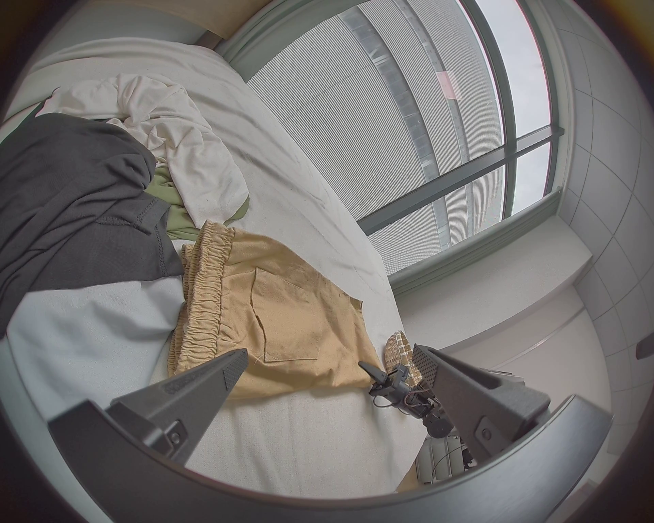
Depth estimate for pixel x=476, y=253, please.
Depth: 1.605 metres.
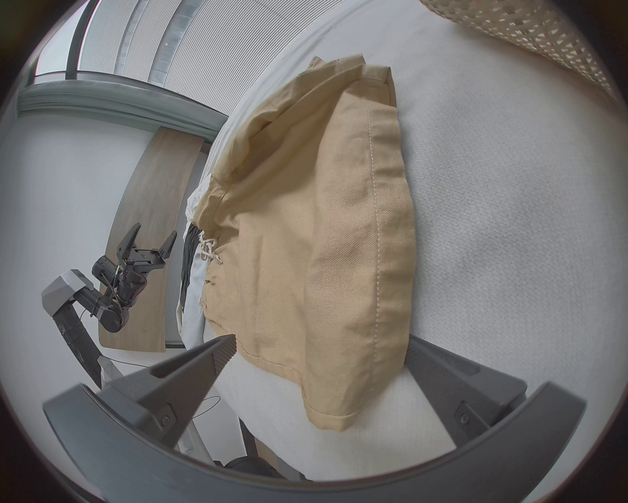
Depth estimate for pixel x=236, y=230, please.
Depth: 0.253 metres.
